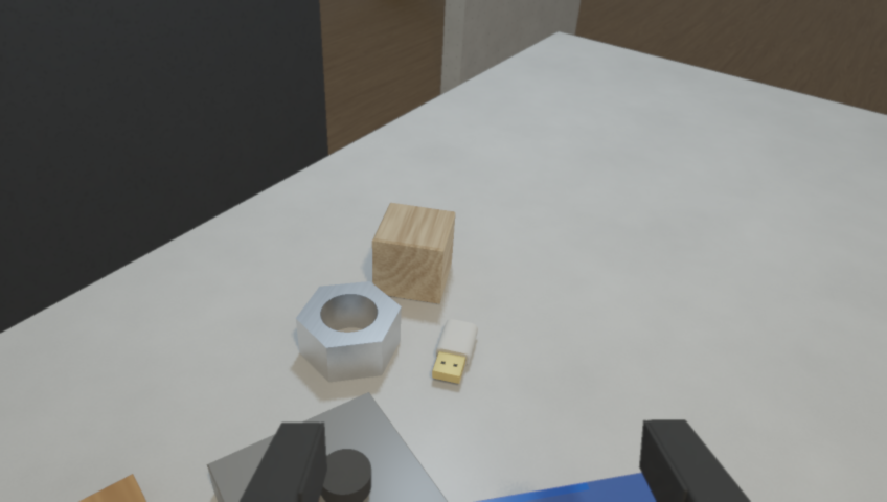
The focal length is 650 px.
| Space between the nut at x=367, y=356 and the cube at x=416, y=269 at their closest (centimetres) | 1.4 cm |
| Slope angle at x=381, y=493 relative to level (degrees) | 0 degrees |
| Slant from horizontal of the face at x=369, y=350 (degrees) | 90 degrees |
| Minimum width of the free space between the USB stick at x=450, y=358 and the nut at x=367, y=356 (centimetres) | 1.8 cm |
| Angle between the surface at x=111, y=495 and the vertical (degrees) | 90 degrees |
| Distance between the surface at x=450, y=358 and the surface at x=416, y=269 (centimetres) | 4.8 cm |
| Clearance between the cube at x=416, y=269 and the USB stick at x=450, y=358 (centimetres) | 1.8 cm |
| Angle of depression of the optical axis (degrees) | 37 degrees |
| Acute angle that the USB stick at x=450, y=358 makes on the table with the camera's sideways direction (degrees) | 77 degrees |
